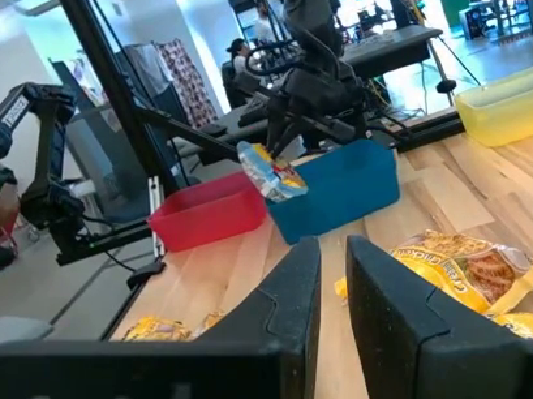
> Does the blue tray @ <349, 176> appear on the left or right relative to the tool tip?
Confirmed: right.
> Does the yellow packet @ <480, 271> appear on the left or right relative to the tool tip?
Confirmed: right.
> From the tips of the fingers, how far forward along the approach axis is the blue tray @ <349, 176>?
Roughly 41.5 centimeters.
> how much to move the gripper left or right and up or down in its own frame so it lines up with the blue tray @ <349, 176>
The gripper should go 5.6 centimeters right and 13.1 centimeters down.
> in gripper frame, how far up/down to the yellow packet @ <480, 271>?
The gripper should go 12.1 centimeters down.
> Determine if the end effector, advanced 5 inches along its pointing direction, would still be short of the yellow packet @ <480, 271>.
Yes
